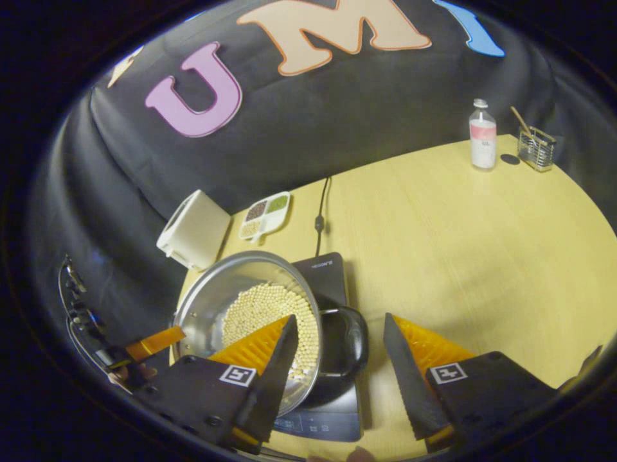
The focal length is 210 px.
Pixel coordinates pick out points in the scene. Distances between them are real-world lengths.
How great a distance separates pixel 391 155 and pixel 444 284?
17.04 inches

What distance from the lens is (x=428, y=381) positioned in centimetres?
5.4

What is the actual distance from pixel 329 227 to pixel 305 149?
243mm

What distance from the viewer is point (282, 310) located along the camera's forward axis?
0.261m

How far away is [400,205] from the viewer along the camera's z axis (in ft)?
1.279

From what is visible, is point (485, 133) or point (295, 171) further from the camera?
point (295, 171)

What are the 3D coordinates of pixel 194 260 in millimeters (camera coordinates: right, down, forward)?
(-298, 83, 472)

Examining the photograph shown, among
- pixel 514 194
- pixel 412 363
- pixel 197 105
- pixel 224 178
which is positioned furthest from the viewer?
pixel 224 178

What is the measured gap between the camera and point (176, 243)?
430 millimetres

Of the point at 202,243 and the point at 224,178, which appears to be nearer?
the point at 202,243

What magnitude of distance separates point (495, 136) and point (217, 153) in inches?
26.39

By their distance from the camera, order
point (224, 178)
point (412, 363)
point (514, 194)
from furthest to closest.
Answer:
1. point (224, 178)
2. point (514, 194)
3. point (412, 363)

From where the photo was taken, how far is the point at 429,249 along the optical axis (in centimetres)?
29.3

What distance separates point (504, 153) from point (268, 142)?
63.8cm

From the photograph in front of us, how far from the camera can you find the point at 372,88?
35.0cm

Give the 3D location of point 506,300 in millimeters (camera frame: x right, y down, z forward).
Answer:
(265, 109, 169)

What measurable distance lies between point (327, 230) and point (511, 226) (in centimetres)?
37.1

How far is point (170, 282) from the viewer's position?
2.014 ft

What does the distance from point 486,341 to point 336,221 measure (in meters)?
0.381

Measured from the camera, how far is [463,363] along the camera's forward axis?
5.4cm

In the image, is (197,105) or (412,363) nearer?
(412,363)

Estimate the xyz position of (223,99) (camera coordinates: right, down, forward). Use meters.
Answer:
(-0.216, -0.347, 0.361)

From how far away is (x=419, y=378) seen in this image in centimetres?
5.8
